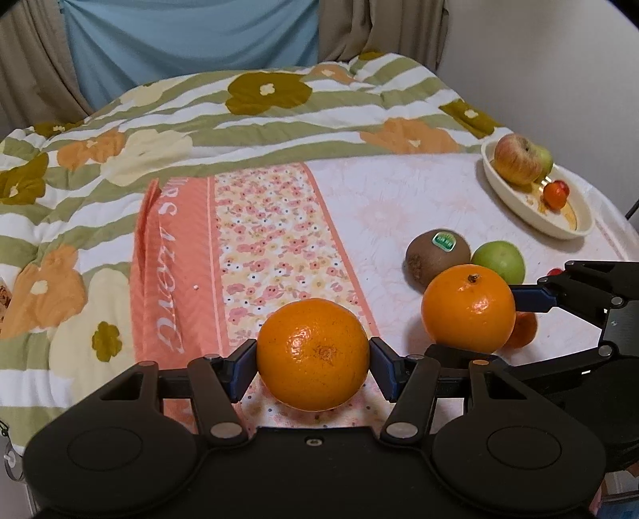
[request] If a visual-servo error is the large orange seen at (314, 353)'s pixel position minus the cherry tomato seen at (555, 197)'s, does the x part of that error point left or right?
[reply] left
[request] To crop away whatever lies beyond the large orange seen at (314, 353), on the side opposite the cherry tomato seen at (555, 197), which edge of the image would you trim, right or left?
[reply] left
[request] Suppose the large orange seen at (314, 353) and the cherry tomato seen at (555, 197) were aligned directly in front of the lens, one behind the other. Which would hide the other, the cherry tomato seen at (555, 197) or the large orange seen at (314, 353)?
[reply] the large orange
